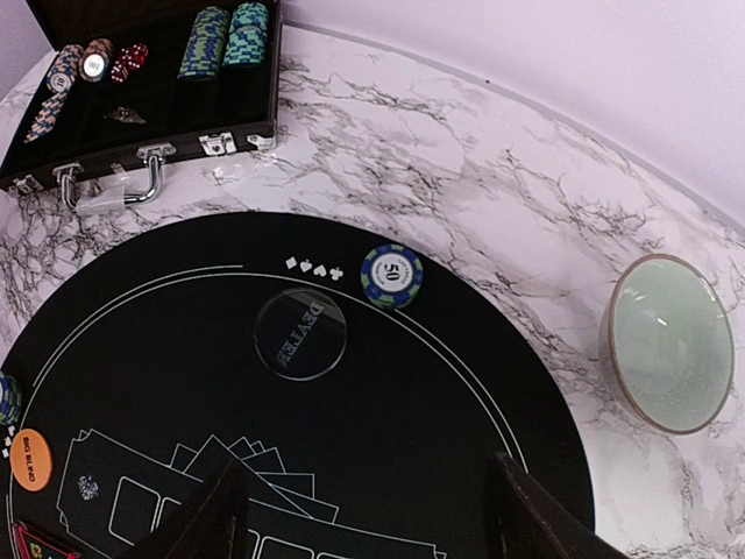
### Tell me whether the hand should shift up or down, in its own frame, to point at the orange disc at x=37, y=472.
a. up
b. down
b.

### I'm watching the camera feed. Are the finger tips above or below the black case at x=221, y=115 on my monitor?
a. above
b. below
b.

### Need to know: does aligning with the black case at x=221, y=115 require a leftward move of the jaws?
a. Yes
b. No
a.

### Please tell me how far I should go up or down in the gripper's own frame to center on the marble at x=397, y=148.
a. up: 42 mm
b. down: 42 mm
a.

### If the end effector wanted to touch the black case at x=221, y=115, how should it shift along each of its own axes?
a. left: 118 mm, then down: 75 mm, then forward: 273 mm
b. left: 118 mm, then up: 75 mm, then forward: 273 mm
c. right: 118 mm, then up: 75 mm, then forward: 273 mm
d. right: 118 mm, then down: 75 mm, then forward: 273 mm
b.

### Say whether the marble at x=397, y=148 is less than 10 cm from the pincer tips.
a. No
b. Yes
a.

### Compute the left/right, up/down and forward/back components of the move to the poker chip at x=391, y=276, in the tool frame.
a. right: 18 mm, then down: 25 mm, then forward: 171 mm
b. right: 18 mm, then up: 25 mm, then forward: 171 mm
a.

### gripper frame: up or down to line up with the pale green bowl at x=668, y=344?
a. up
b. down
b.

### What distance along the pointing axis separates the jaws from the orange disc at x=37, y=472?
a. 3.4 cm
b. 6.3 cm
b.

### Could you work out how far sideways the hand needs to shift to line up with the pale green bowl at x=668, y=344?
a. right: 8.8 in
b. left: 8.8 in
a.

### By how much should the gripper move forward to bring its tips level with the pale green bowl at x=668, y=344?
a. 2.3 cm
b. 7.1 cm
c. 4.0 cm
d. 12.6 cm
d.

